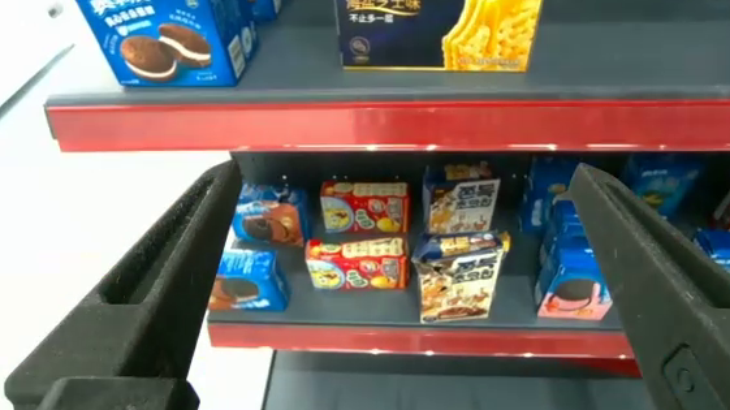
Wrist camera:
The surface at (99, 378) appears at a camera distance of 63 millimetres.
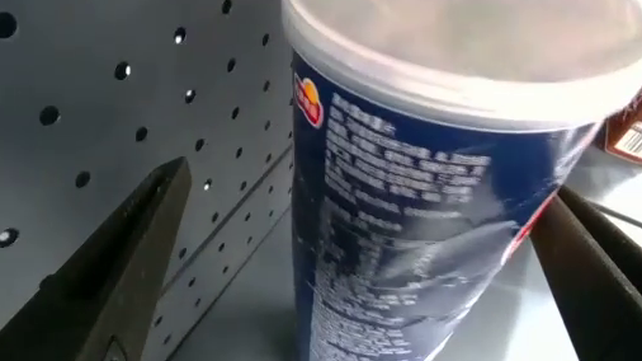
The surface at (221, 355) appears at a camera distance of 203 millimetres.
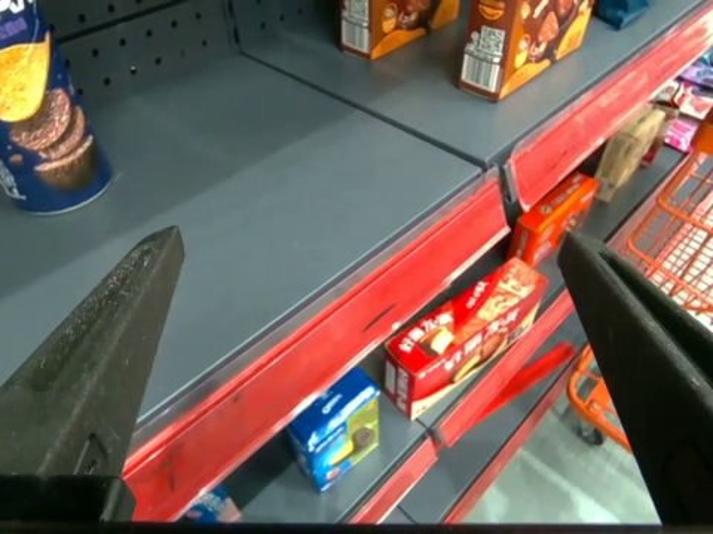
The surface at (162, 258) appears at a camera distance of 108 millimetres.
